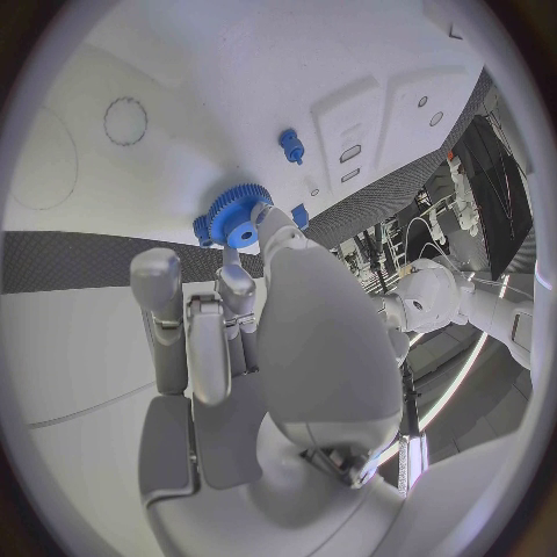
* **the spot at pixel x=240, y=159 depth:** 10.5 centimeters
* **sensor-to-spot at pixel x=301, y=195 distance:** 18.3 centimeters
* **sensor-to-spot at pixel x=334, y=232 distance:** 39.9 centimeters
* **sensor-to-spot at pixel x=252, y=183 distance:** 13.3 centimeters
